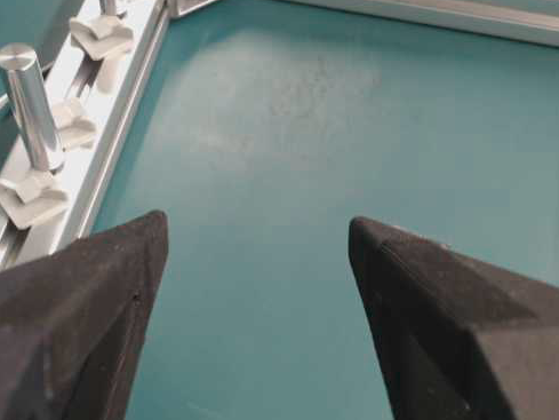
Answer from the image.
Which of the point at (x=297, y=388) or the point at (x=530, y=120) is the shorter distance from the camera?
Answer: The point at (x=297, y=388)
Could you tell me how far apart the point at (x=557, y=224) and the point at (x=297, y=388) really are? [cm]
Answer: 12.9 centimeters
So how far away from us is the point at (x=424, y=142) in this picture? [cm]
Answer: 31.8 centimeters
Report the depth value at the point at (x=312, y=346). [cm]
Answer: 26.1 centimeters
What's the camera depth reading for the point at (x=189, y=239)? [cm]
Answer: 28.1 centimeters
